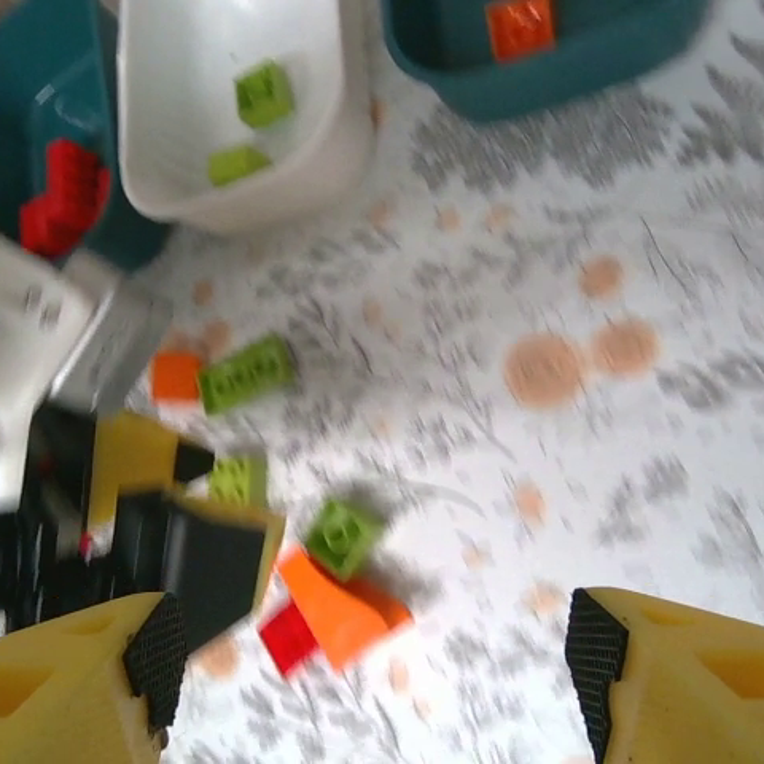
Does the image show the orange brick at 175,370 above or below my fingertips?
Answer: Above
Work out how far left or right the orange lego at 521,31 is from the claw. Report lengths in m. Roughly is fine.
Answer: Right 0.08 m
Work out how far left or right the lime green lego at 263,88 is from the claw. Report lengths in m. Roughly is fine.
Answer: Left 0.07 m
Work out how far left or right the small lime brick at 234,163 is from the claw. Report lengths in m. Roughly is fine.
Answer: Left 0.08 m
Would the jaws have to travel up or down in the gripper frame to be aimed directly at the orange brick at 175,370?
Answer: Down
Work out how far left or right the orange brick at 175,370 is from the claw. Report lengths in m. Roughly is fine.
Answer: Left 0.12 m
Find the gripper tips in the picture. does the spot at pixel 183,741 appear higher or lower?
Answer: Lower
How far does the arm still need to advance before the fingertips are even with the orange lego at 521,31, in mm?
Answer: Approx. 309 mm
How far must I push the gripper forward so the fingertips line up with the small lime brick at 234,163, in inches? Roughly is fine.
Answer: Approx. 14 in
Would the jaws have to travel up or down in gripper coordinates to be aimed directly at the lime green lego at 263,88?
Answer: Up
